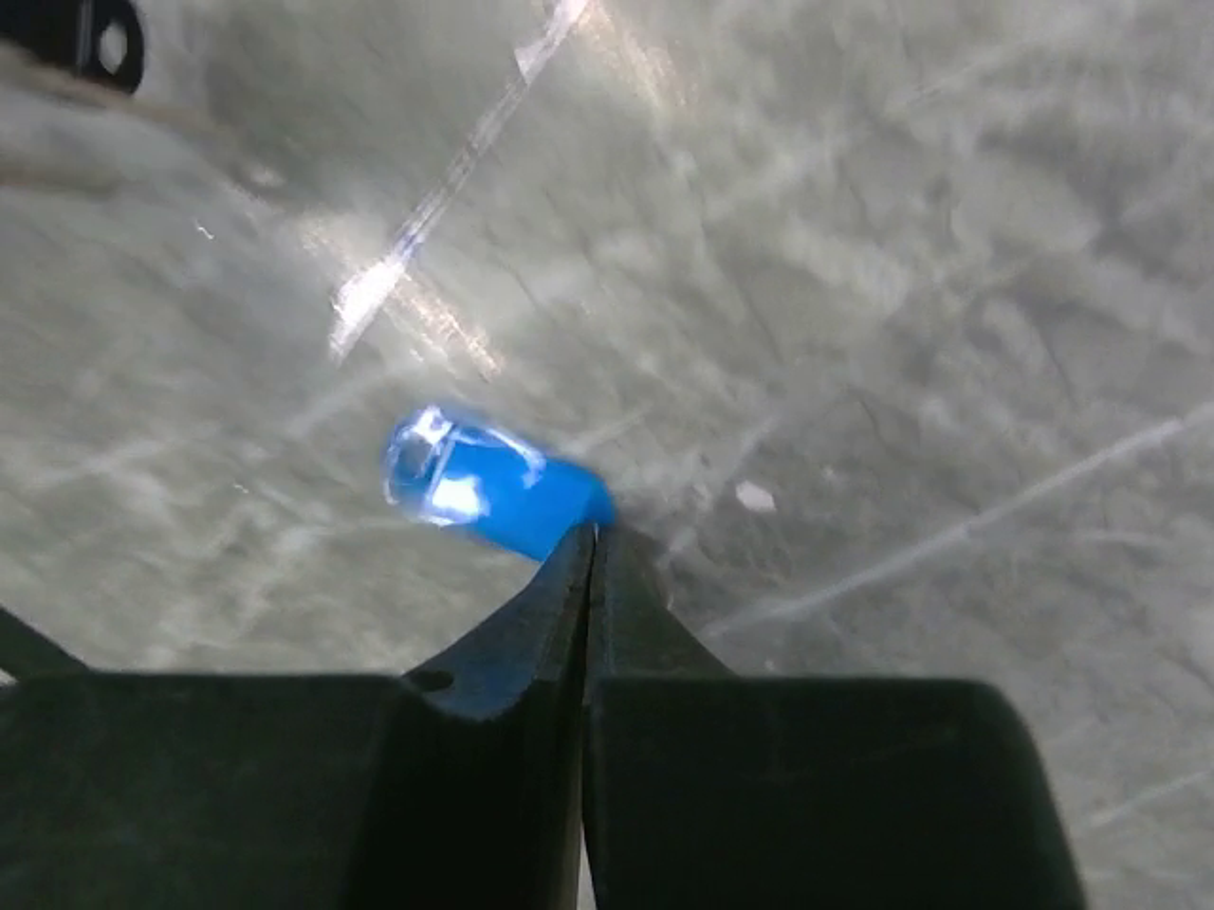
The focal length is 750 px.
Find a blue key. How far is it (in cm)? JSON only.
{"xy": [484, 484], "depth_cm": 15.2}
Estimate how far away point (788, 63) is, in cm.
13.0
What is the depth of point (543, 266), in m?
0.143
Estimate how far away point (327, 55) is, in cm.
13.7
